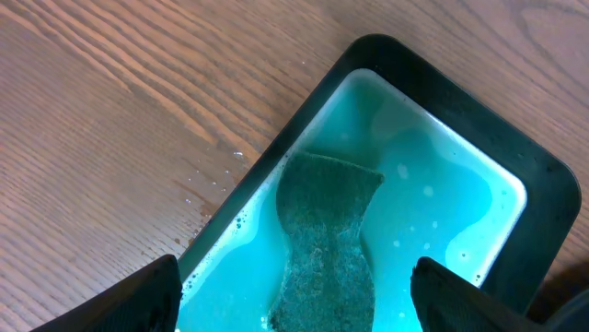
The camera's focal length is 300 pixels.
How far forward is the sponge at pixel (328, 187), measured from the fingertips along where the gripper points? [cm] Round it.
About 9 cm.
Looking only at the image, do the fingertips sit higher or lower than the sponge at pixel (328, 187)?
The fingertips are lower in the image.
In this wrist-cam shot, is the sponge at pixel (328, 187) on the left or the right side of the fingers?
I'd say right.
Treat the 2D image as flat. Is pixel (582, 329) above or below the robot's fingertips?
Pixel (582, 329) appears below the robot's fingertips in the 2D image.
